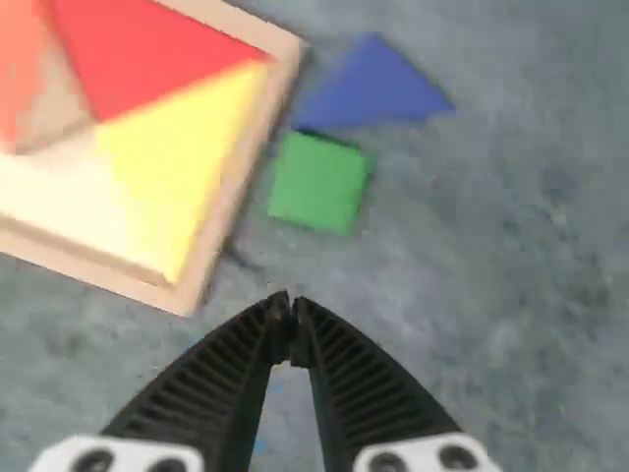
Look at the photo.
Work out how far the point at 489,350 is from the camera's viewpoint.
approximately 201 mm
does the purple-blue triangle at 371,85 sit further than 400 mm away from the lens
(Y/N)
N
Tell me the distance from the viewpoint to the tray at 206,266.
approximately 183 mm
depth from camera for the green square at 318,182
approximately 179 mm
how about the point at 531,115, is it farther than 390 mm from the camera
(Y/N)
N
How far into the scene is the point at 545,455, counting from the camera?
approximately 210 mm
